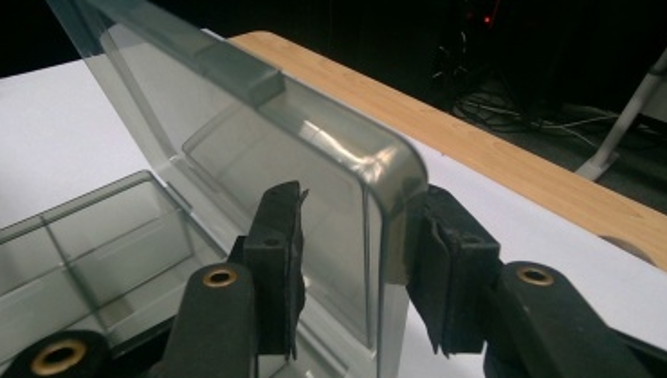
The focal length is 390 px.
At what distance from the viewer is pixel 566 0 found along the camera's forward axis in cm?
127.2

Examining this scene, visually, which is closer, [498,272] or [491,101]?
[498,272]

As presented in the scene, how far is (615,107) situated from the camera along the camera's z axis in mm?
1528

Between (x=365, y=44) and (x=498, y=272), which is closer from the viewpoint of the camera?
(x=498, y=272)

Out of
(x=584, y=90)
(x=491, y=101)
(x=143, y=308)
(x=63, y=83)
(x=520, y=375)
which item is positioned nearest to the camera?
(x=520, y=375)

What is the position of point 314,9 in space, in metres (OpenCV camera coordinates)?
(-0.061, -0.574, 1.248)

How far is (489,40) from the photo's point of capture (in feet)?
5.696

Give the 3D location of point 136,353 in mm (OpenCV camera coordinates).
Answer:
(-31, 26, 61)

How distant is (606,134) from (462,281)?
74.45 inches

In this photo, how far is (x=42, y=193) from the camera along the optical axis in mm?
287

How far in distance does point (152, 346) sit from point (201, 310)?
12 mm

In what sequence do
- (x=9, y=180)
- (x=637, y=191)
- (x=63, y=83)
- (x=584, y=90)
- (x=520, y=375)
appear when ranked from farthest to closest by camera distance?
1. (x=584, y=90)
2. (x=637, y=191)
3. (x=63, y=83)
4. (x=9, y=180)
5. (x=520, y=375)

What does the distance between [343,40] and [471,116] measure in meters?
0.643

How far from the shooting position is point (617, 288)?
0.854 feet

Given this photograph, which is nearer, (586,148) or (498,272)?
(498,272)

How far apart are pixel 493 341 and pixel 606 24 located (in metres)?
1.688

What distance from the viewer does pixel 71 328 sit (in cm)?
21.1

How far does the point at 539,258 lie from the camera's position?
0.274 m

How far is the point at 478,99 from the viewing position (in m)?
1.793

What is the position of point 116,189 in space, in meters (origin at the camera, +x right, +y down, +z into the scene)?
(-0.136, 0.001, 0.240)

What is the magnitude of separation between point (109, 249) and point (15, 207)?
134mm

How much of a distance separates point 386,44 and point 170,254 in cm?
142.2

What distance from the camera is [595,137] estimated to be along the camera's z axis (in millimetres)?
1602
